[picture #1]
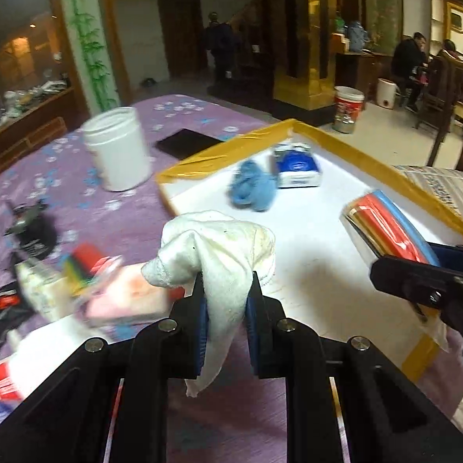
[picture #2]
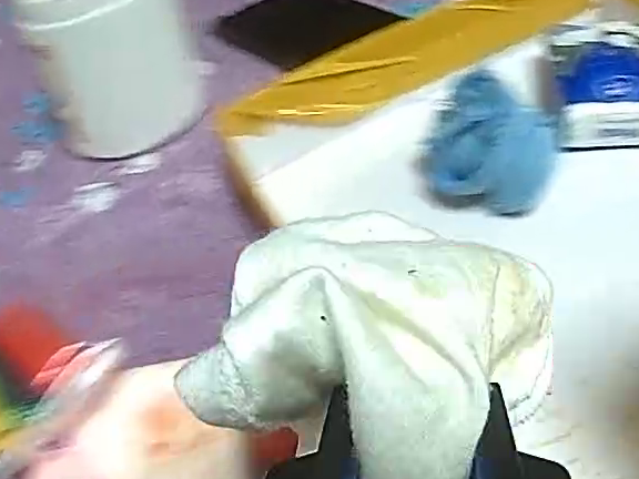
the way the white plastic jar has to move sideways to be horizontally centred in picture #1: right.
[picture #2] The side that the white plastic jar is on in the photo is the left.
